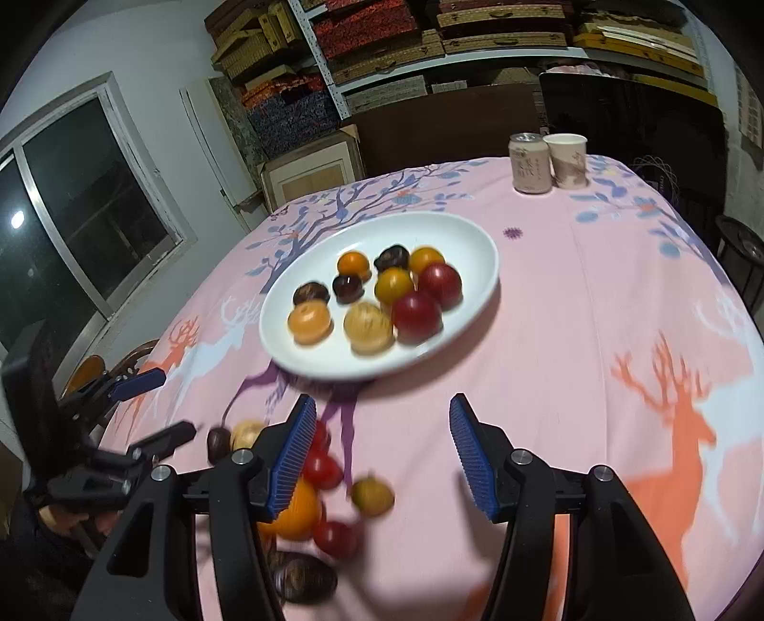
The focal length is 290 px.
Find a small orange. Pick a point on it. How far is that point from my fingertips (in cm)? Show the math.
Where the fingertips would meet: at (386, 406), depth ≈ 12.9 cm
Small orange: at (354, 263), depth ≈ 31.6 cm
Forward = object depth − fingertip depth = 31.6 − 12.9 = 18.7 cm
Right of the fingertips ≈ -3.4 cm
Down from the fingertips ≈ -10.4 cm
Total distance = √(forward² + right² + down²) = √(18.7² + (-3.4)² + (-10.4)²) = 21.7 cm
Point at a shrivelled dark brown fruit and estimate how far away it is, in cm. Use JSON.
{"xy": [218, 436], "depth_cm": 20.9}
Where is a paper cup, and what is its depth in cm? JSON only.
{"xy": [566, 147], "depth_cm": 31.4}
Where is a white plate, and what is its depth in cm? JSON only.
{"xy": [465, 246], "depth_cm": 30.7}
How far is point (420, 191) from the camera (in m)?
0.495
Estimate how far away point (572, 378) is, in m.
0.181
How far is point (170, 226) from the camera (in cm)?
115.5
